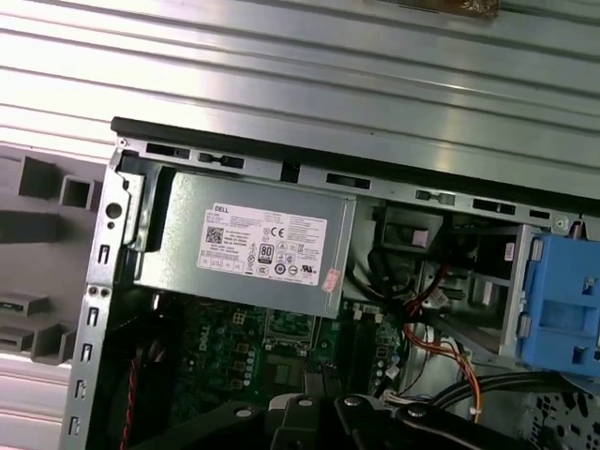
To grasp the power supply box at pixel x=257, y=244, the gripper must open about 7.6 cm.
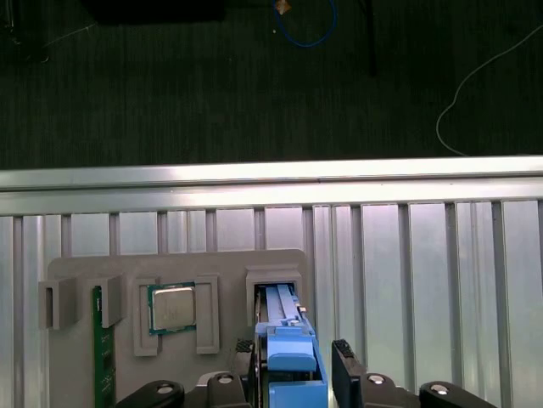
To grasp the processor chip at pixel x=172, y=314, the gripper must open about 3.3 cm.
